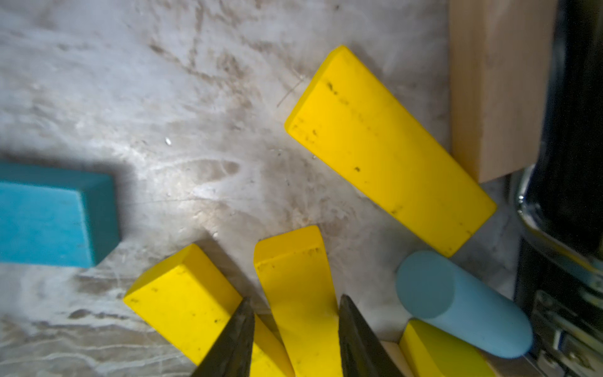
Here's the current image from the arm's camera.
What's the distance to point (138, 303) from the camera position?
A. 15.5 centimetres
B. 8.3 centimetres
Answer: B
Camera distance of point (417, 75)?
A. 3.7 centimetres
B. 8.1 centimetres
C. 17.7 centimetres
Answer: B
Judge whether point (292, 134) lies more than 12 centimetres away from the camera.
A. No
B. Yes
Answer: A
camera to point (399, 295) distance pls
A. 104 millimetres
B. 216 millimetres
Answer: A
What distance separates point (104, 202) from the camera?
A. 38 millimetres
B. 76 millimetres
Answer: B
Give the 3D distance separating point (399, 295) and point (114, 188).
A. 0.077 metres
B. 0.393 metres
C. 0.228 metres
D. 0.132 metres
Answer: D
